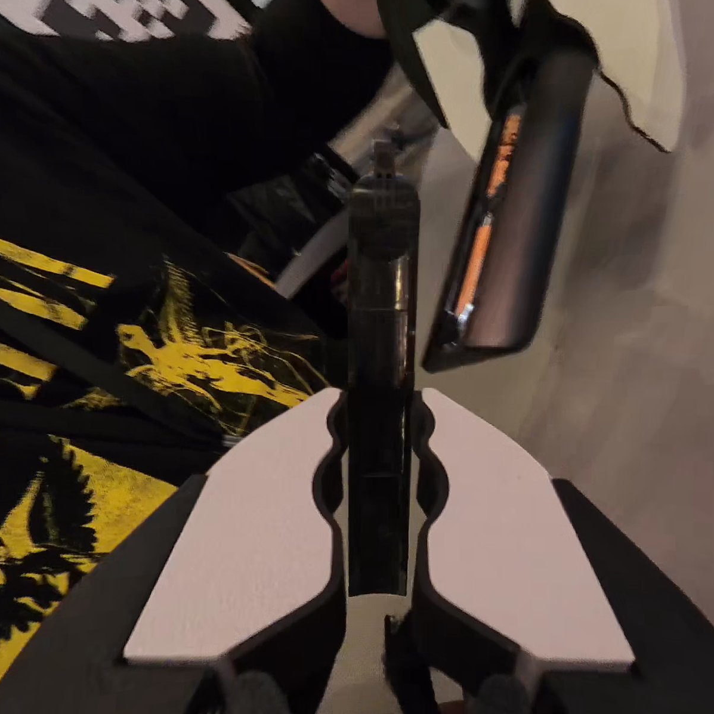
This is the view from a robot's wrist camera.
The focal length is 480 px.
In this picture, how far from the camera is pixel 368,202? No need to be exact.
around 0.13 meters
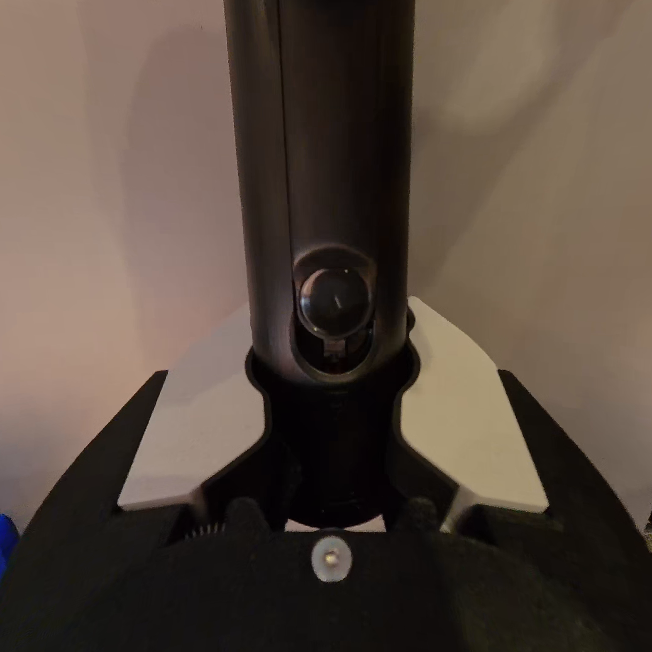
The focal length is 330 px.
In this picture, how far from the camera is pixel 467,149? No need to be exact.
around 0.14 meters
